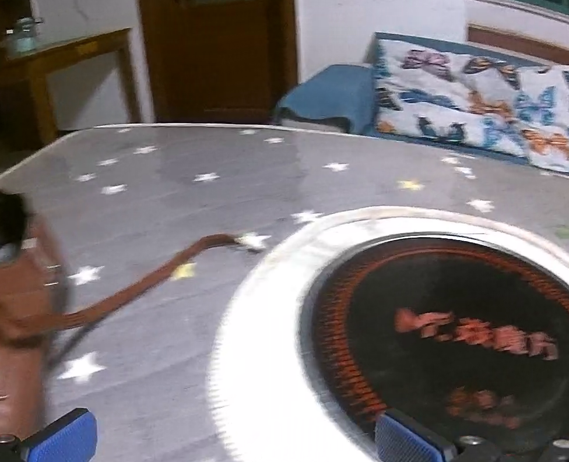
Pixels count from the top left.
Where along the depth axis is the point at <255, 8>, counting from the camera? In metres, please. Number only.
2.13
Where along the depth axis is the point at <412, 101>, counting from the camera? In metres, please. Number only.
1.57
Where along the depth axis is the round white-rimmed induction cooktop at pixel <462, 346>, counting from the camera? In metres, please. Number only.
0.24
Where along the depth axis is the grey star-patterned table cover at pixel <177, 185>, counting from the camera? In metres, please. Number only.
0.43
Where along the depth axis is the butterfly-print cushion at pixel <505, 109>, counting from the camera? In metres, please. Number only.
1.52
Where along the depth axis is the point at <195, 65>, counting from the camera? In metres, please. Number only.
2.40
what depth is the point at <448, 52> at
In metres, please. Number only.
1.59
